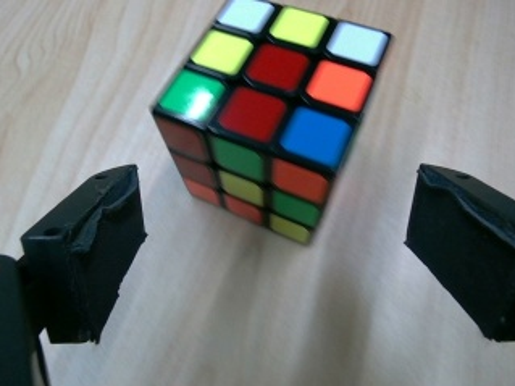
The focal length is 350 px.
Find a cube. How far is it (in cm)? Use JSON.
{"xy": [268, 121], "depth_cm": 9.3}
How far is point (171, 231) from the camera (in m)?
0.144
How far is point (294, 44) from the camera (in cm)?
10.5
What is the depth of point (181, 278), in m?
0.135
